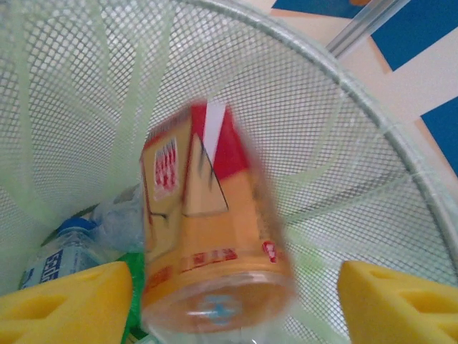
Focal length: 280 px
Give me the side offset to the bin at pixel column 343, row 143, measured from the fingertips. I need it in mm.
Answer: The side offset from the fingertips to the bin at pixel column 343, row 143 works out to 75mm right.
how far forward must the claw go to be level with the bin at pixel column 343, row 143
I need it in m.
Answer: Projected onto the approach axis, the distance from the fingertips to the bin at pixel column 343, row 143 comes to 0.11m.
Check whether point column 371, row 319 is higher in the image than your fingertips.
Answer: No.
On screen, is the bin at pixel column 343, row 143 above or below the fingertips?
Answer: In the camera image, the bin at pixel column 343, row 143 is above the fingertips.
